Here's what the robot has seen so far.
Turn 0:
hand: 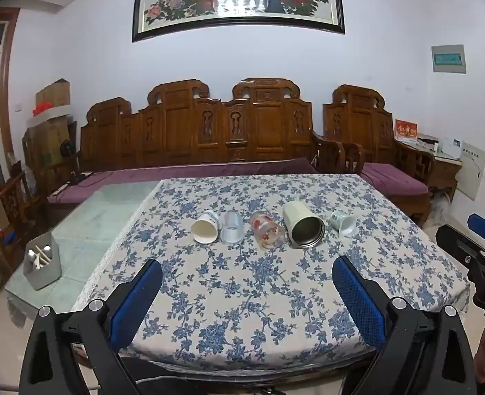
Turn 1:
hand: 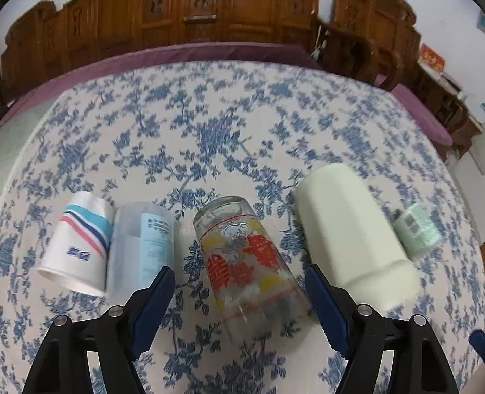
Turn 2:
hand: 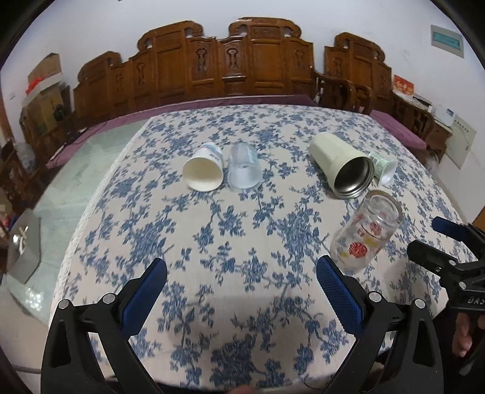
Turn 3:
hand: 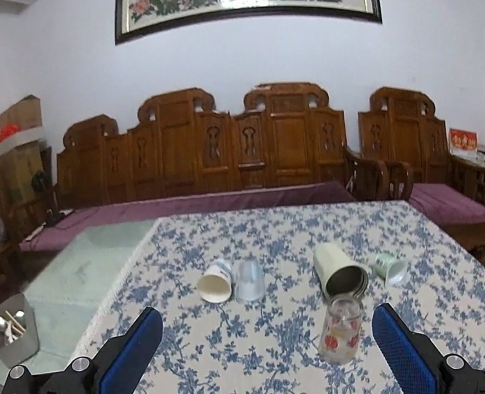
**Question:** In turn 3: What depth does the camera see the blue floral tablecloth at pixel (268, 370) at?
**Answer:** About 33.3 centimeters

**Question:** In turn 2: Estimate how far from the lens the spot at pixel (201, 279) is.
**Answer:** About 22.1 centimeters

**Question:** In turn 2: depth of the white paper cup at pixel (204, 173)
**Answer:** About 31.2 centimeters

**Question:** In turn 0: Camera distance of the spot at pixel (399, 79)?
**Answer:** About 135.7 centimeters

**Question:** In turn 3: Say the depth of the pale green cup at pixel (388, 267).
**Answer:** About 46.8 centimeters

